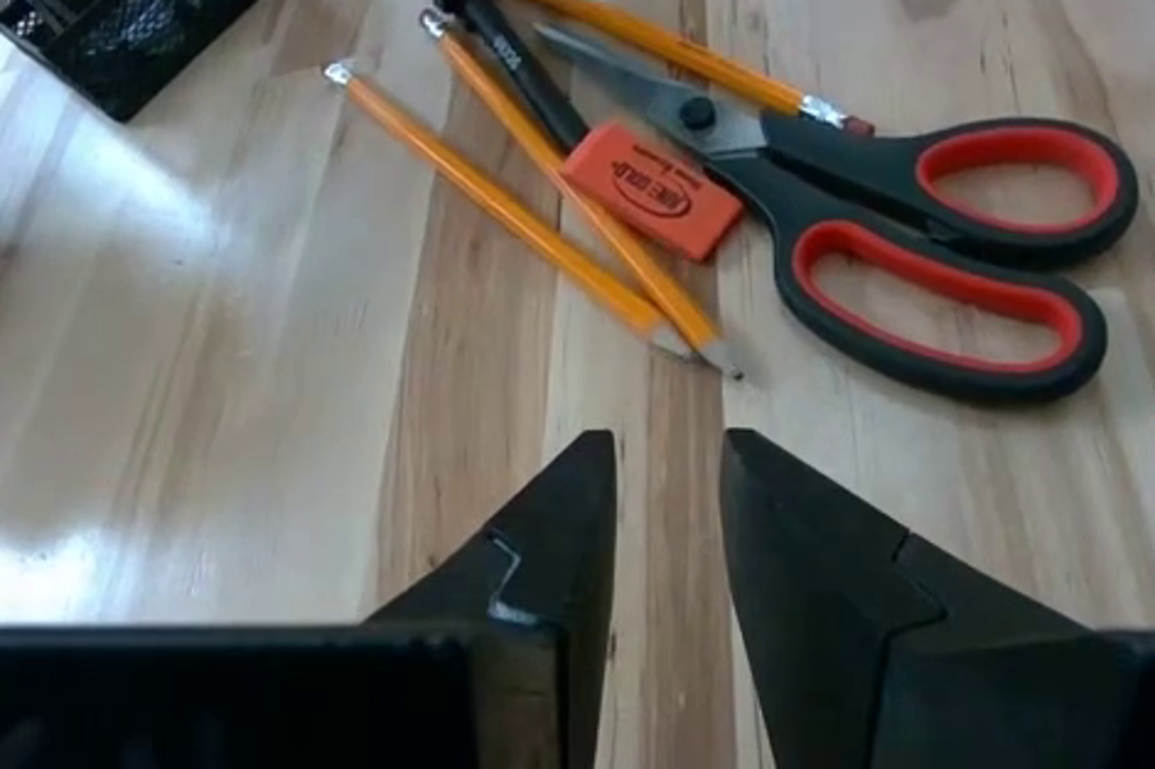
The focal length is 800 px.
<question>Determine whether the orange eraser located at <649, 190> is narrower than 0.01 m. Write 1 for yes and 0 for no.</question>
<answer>0</answer>
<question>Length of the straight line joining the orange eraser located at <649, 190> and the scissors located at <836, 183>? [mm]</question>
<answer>That's roughly 48 mm.</answer>
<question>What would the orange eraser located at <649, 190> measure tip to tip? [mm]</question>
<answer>It measures roughly 47 mm.</answer>
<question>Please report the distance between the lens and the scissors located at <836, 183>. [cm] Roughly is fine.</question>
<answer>The scissors located at <836, 183> sits about 20 cm away.</answer>
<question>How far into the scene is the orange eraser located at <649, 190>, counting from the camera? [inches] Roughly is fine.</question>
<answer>Estimated at 8 in.</answer>
